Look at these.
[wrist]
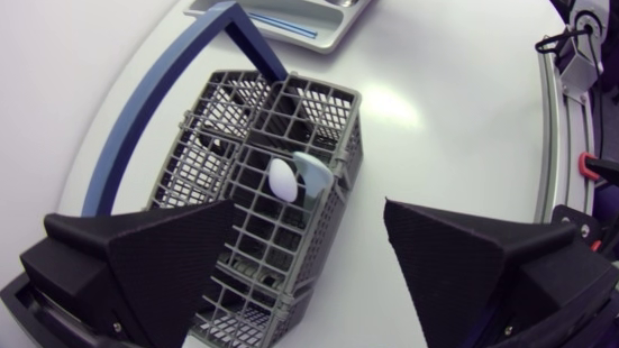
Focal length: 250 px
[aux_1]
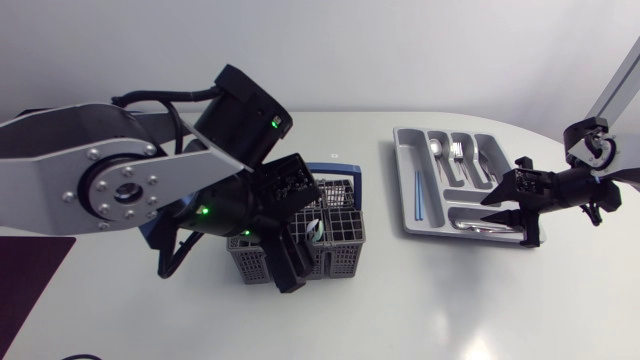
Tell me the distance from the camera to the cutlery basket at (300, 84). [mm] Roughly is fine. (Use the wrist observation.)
205 mm

